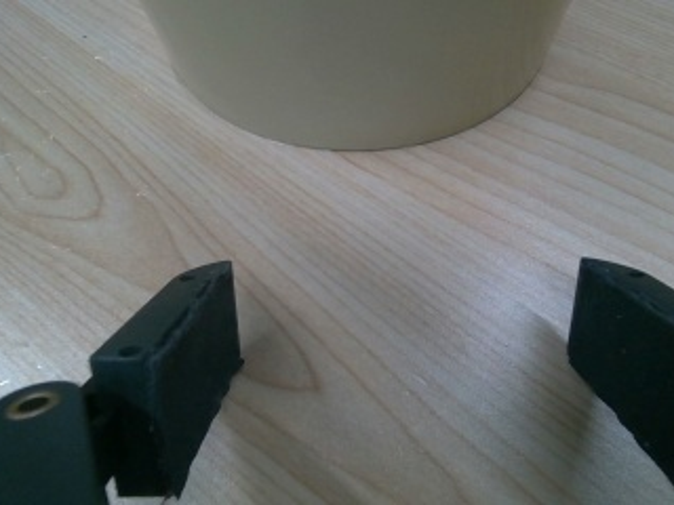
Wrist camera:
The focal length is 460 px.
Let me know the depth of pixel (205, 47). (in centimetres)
11.7 cm
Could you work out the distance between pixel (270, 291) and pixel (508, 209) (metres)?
0.066 m
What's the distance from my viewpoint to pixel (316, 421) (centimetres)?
9.7 cm
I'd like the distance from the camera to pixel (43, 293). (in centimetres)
11.6 cm
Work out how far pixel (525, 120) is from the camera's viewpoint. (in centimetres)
13.6 cm
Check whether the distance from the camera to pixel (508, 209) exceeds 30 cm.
no
